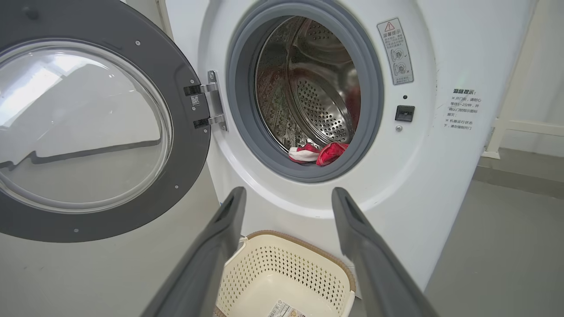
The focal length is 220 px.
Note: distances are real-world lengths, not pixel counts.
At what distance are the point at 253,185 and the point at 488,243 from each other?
76.8cm

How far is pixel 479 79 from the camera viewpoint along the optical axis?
230 millimetres

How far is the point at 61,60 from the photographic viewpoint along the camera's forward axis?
32.7 centimetres

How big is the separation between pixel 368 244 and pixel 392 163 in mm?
317

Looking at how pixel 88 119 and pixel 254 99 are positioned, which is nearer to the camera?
pixel 88 119

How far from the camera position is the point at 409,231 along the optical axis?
1.192 ft

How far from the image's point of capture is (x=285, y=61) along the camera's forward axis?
29.57 inches

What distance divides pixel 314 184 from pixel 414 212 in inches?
7.69

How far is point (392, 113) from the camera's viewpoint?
31.7cm

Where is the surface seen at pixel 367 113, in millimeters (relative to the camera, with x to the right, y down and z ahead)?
(135, -97, 334)

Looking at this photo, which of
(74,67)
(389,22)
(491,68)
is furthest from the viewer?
(74,67)

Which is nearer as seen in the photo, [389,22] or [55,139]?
[389,22]

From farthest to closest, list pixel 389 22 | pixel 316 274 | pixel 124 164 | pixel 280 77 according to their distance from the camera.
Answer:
1. pixel 280 77
2. pixel 316 274
3. pixel 124 164
4. pixel 389 22

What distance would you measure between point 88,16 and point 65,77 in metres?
0.11

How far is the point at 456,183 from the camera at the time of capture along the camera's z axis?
0.29m

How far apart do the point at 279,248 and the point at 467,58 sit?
1.771ft

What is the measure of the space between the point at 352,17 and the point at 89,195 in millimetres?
566

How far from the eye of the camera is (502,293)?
20.63 inches

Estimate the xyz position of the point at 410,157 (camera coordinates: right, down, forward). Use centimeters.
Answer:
(19.7, -2.8, 32.6)

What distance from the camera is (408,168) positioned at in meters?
0.33

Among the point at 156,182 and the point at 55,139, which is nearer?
the point at 55,139

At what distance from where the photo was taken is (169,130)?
0.47m

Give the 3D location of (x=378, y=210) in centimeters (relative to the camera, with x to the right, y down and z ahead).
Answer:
(17.2, 6.1, 38.0)
